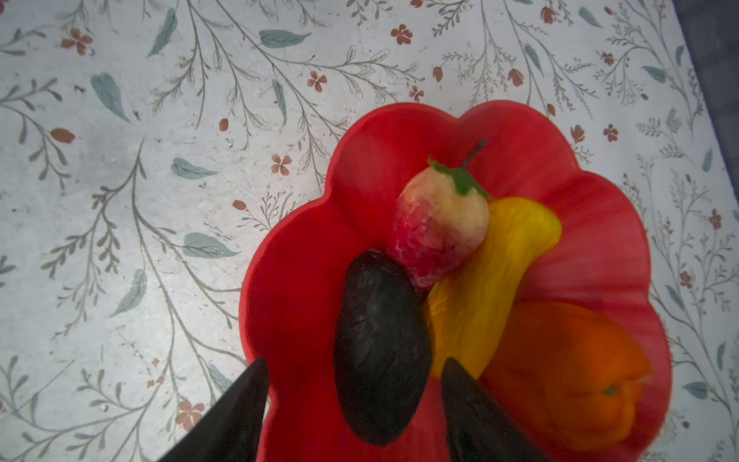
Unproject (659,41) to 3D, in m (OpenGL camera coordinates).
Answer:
(0.312, 0.176, -0.267)

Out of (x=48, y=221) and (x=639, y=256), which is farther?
(x=639, y=256)

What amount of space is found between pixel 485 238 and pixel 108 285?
210mm

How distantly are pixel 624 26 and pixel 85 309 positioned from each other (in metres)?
0.486

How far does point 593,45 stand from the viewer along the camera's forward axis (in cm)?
24.6

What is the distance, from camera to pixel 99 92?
153 mm

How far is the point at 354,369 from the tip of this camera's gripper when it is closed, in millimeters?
39

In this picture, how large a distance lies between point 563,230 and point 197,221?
241 millimetres

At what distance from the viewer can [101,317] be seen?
14.2 centimetres

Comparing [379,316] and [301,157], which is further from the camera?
[301,157]

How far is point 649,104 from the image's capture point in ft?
0.836

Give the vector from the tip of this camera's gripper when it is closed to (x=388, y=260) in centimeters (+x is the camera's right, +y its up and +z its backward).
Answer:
(1.9, 3.2, -5.1)

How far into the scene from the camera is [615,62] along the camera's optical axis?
0.821 feet

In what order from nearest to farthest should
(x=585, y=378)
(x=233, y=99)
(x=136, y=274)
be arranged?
(x=585, y=378) < (x=136, y=274) < (x=233, y=99)

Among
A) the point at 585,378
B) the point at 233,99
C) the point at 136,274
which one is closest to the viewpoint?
the point at 585,378

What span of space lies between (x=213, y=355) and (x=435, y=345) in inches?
5.03

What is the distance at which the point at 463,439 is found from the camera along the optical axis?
8.1 cm

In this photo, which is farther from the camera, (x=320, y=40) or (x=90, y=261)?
(x=320, y=40)

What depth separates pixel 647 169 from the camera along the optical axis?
0.807 ft

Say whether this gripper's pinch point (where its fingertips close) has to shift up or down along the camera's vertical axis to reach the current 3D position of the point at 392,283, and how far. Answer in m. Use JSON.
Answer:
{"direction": "up", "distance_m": 0.021}

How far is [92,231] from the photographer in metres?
0.145

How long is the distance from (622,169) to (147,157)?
379 mm

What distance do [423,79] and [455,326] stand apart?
0.555 ft

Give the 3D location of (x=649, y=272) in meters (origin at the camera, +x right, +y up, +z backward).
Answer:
(0.185, -0.028, -0.163)

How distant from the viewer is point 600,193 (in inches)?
6.53

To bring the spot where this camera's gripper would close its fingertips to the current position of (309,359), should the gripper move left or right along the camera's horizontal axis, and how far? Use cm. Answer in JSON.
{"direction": "left", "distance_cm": 2.4}

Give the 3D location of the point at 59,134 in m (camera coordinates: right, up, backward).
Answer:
(-0.168, 0.048, -0.147)
